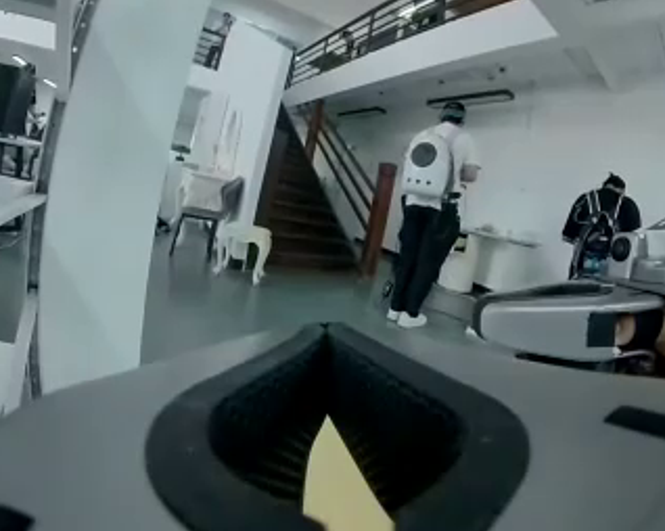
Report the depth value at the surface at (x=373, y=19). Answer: 3.64 metres
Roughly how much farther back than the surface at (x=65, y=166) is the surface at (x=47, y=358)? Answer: 0.09 metres
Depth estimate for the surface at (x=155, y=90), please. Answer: 0.49 metres
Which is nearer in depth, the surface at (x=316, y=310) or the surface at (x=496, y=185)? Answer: the surface at (x=316, y=310)
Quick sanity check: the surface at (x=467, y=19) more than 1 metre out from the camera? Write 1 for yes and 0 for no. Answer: 1
